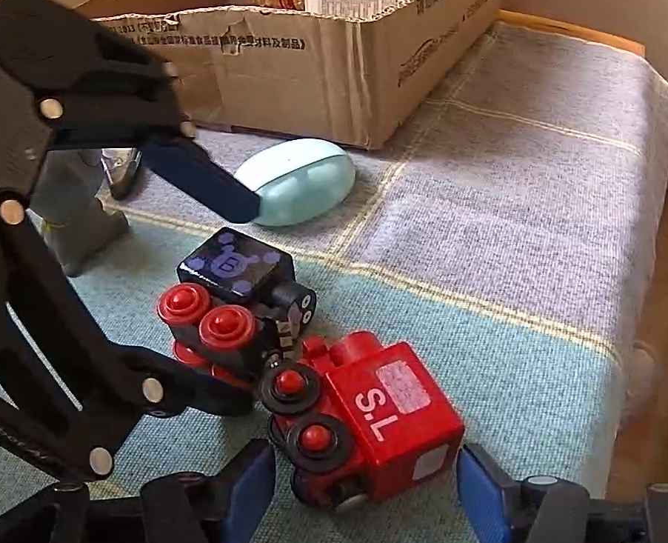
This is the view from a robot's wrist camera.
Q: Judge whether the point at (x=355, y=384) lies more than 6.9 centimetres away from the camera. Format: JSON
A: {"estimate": true}
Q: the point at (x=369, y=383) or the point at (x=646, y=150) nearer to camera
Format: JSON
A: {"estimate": "point at (x=369, y=383)"}
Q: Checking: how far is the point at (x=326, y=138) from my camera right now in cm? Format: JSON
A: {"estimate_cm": 29.3}
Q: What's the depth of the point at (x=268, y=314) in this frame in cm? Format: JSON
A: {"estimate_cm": 19.1}
